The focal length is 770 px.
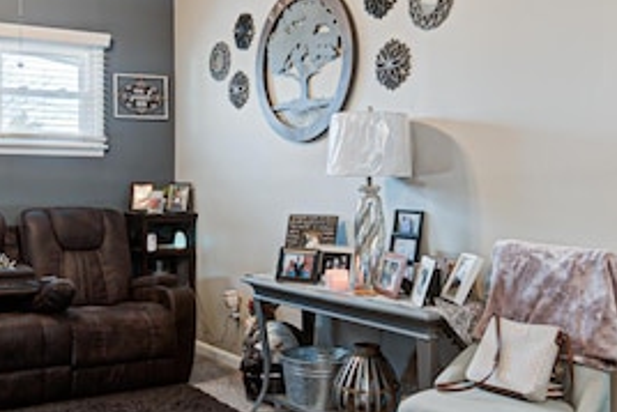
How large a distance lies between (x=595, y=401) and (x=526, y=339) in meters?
0.30

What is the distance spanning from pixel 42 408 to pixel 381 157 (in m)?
2.24

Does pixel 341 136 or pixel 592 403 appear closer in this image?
pixel 592 403

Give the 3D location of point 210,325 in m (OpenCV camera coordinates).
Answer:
(-0.69, 0.83, 5.32)

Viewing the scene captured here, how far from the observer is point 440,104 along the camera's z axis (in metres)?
3.57

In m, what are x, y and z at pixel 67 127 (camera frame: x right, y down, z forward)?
(-1.69, -0.55, 5.22)

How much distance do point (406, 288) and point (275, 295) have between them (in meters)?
0.72

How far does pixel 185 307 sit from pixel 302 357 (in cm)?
108

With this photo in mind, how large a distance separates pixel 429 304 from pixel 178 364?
6.29ft

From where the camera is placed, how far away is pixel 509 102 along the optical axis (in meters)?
3.26

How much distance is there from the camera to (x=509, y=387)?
2803 millimetres

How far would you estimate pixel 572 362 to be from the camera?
2838 millimetres

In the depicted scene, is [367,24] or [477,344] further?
[367,24]

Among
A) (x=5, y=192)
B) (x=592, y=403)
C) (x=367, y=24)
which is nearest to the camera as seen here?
(x=592, y=403)

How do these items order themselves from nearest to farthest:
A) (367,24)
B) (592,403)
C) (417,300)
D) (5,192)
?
(592,403)
(417,300)
(367,24)
(5,192)

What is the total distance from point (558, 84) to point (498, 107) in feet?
0.96

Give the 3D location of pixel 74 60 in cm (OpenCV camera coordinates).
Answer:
(-165, -102, 525)

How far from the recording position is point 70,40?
5.16 meters

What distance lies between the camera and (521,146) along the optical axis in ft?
10.6

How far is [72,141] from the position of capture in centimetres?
520

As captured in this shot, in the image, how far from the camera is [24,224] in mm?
4739

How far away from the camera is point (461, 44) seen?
11.3ft

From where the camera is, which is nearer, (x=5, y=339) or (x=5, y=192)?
(x=5, y=339)
